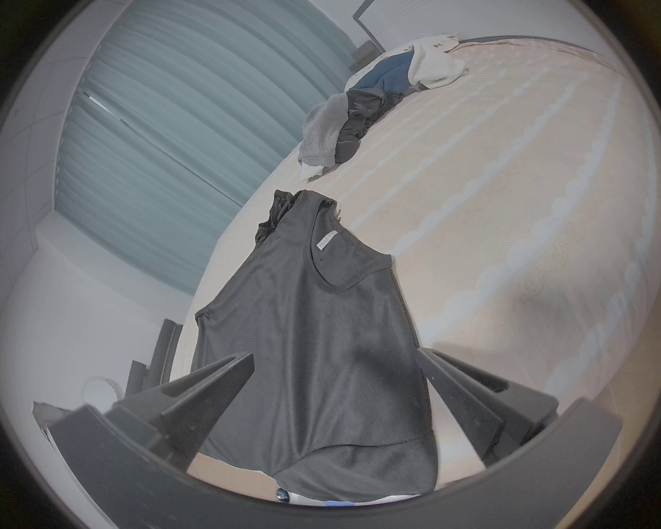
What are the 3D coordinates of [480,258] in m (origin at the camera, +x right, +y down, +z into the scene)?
(0.103, -0.004, 0.101)

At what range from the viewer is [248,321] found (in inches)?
11.02

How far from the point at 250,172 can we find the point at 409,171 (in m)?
1.55

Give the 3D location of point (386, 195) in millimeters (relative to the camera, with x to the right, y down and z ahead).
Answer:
(69, -85, 206)

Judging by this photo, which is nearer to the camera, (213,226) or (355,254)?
(355,254)

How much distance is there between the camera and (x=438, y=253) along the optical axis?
0.13m

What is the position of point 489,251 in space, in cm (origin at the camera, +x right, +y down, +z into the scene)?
(11.0, -0.9, 9.7)

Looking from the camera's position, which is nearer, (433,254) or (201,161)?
(433,254)

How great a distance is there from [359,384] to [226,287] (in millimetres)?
464

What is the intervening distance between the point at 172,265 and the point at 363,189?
250.1 centimetres

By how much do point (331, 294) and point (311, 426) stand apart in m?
0.12

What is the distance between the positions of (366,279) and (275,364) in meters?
0.14

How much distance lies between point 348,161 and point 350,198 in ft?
0.46

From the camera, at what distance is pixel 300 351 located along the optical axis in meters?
0.17

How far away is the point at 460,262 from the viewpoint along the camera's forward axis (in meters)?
0.11

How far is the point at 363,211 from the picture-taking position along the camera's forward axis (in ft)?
0.72

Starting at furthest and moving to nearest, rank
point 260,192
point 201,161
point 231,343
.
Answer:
1. point 201,161
2. point 260,192
3. point 231,343

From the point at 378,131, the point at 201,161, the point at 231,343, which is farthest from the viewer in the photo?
the point at 201,161

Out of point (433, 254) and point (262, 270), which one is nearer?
point (433, 254)

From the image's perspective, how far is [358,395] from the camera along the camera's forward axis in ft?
0.36

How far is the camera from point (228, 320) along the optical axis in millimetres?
345

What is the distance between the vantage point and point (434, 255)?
0.13m

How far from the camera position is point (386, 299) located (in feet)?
0.44
